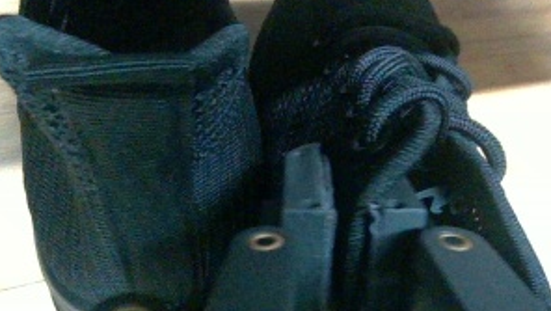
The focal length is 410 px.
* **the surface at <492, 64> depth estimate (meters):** 0.269
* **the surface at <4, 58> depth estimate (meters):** 0.068
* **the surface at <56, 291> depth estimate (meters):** 0.110
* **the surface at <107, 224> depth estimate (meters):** 0.093
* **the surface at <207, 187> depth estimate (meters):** 0.098
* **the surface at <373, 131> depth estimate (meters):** 0.092
